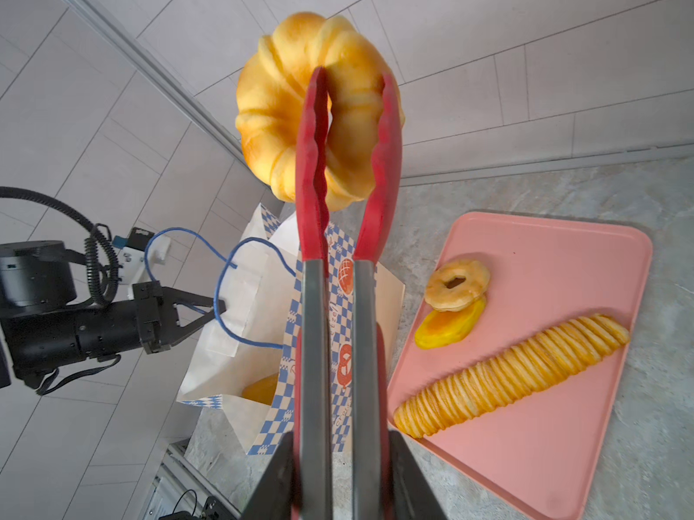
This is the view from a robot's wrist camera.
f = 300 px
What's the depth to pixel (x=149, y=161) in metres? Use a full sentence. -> Relative to the camera, pixel (x=149, y=161) sits at a depth of 0.671m.
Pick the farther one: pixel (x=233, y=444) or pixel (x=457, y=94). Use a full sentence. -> Given pixel (x=233, y=444) and pixel (x=457, y=94), the farther one from the lens is pixel (x=233, y=444).
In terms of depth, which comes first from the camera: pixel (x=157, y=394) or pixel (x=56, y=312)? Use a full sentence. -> Between pixel (x=157, y=394) and pixel (x=56, y=312), the lens is nearest to pixel (x=56, y=312).
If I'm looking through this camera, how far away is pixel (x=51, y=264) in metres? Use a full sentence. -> The depth of pixel (x=51, y=264) is 0.289m.
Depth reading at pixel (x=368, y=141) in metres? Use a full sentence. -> The z-distance from the camera to pixel (x=368, y=141) is 0.121m.
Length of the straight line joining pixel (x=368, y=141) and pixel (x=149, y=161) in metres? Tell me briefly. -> Straight-line distance, pixel (x=368, y=141) to pixel (x=149, y=161): 0.730m.
